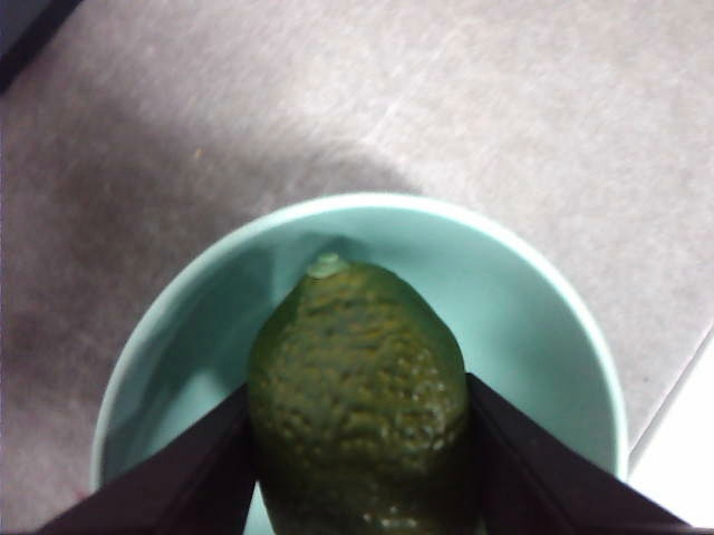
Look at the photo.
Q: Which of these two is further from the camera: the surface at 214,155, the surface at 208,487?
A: The surface at 214,155
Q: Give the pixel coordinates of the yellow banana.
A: Yellow banana not visible
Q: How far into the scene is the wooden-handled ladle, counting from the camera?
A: Not in view
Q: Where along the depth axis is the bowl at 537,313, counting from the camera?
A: 13.2 cm
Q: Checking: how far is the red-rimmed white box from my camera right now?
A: No red-rimmed white box in this image
